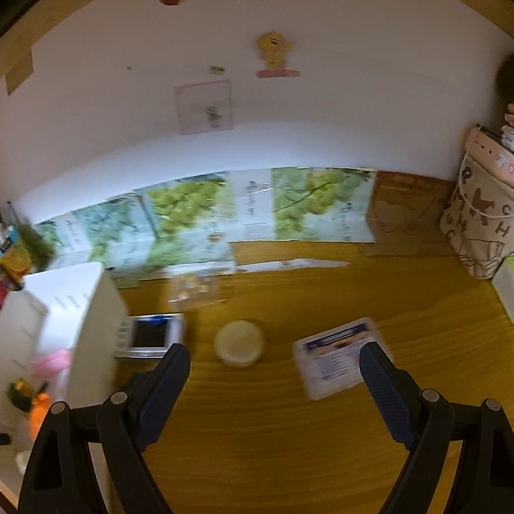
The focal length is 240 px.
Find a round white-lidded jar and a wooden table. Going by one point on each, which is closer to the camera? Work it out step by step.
Round white-lidded jar: pixel (239, 342), depth ≈ 25.0 cm
Wooden table: pixel (272, 435), depth ≈ 19.8 cm
Depths: 19.8 < 25.0
Closer to the camera: wooden table
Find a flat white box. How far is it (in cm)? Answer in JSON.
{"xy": [335, 356], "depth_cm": 21.5}
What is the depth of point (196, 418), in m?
0.208
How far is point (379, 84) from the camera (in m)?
0.218
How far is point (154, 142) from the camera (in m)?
0.267
